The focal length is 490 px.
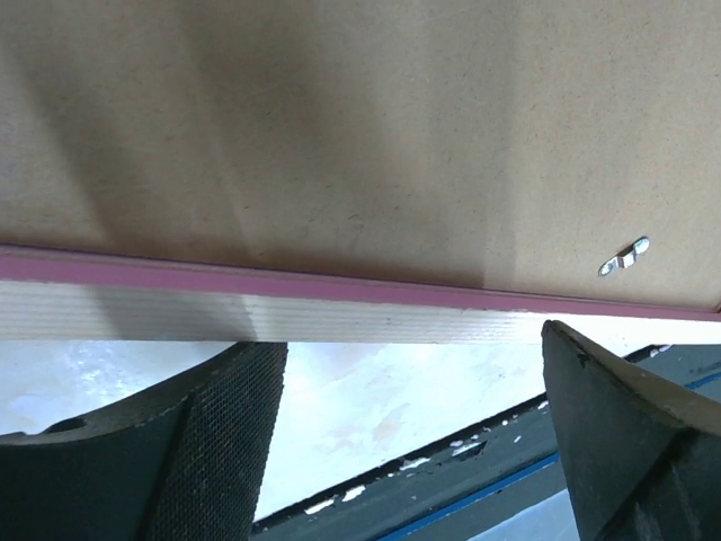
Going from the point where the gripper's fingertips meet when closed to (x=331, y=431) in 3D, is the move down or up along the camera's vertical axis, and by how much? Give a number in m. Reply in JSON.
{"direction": "down", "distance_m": 0.045}

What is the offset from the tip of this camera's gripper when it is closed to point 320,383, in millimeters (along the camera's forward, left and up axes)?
(29, 30, -21)

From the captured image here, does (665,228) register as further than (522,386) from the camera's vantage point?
No

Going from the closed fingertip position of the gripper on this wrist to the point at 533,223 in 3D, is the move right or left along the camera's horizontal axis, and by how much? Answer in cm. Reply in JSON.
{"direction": "right", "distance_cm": 3.9}

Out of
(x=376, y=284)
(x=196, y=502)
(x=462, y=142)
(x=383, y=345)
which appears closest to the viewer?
(x=196, y=502)

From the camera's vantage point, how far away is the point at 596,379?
0.323 ft

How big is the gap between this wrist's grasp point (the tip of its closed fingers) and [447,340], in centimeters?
1.9

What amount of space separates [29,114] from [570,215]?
14.1cm

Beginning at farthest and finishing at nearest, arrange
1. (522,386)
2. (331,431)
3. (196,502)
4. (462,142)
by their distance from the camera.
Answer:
(522,386)
(331,431)
(462,142)
(196,502)

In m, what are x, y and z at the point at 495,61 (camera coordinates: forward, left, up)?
(0.111, -0.032, 0.049)

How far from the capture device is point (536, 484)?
29.6cm

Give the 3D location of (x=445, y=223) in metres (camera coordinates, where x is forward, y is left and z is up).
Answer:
(0.138, -0.025, 0.013)

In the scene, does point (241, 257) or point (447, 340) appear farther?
point (447, 340)

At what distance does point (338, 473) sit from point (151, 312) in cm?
13.6

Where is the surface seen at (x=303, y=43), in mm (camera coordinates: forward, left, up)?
(96, 11, 44)

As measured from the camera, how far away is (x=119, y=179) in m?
0.102

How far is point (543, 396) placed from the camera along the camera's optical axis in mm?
247

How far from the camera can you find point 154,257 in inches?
4.53

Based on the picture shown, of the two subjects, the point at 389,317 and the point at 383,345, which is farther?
the point at 383,345

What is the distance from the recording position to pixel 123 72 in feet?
0.296

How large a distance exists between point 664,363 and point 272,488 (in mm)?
230

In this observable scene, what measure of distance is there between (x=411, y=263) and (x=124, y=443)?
0.299ft

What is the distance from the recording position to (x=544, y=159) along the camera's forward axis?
0.135m

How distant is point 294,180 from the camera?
114 mm

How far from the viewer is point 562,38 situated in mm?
112

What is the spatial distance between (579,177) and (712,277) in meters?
0.133

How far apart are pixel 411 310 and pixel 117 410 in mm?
82
